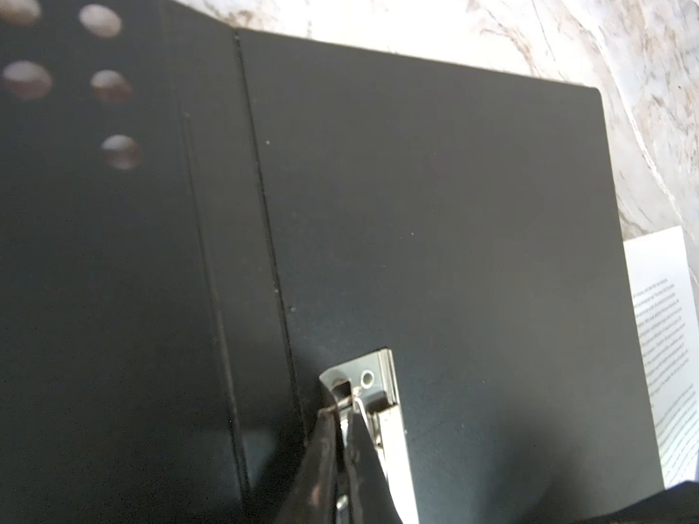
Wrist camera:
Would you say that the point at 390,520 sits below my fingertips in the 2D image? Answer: yes
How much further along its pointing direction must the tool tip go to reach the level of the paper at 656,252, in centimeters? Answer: 15.7
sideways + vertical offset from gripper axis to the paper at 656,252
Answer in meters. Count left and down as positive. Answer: -0.248, 0.022
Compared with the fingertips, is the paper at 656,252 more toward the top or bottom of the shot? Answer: top
